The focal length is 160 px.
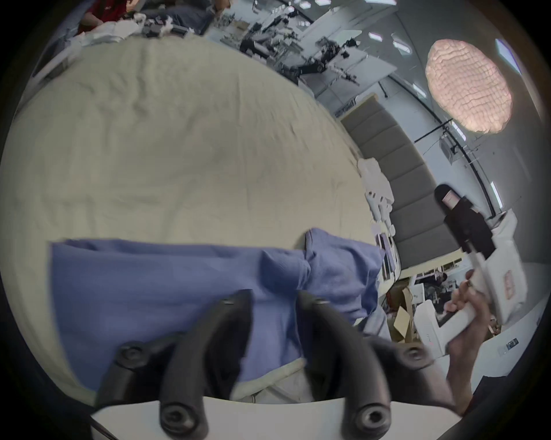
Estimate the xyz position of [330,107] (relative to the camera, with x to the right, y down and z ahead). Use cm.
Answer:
(100.4, -208.8, 244.5)

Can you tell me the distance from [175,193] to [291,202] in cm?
17.3

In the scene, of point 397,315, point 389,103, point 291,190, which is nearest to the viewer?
point 291,190

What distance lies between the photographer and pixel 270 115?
351 millimetres

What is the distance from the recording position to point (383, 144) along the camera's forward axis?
797 mm

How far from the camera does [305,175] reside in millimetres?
328

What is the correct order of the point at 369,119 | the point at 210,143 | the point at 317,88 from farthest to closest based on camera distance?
the point at 317,88 > the point at 369,119 > the point at 210,143

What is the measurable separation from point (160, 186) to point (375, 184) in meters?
0.798

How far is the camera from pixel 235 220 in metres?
0.184

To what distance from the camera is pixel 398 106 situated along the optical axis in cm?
477.8

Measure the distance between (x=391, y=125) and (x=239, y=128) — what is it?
1027 mm

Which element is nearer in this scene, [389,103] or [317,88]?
[317,88]

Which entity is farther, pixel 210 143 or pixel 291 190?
pixel 291 190

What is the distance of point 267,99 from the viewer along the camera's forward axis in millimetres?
386

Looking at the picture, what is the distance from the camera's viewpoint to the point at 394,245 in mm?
658

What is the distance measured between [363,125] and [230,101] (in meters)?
1.037

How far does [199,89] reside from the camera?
224 mm

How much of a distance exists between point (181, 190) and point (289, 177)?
18.6 centimetres

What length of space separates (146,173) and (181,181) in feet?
0.135

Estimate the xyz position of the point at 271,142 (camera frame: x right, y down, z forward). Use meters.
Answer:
(-0.008, -0.151, 0.296)

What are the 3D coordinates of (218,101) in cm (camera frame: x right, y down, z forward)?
(-10.9, -22.6, 24.5)

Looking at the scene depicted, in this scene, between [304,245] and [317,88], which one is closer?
[304,245]

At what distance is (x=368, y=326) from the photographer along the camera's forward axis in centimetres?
30.3
